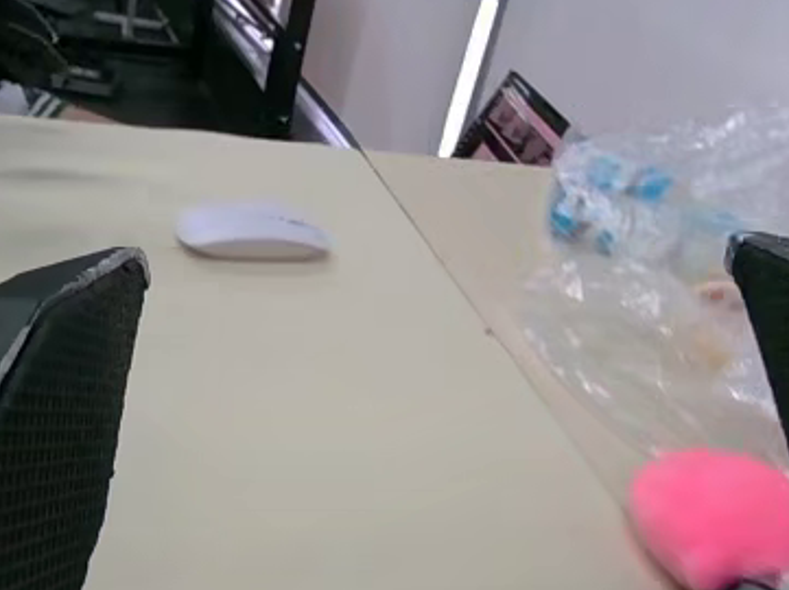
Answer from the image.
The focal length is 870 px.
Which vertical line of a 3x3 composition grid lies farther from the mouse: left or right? right
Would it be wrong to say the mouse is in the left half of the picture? no
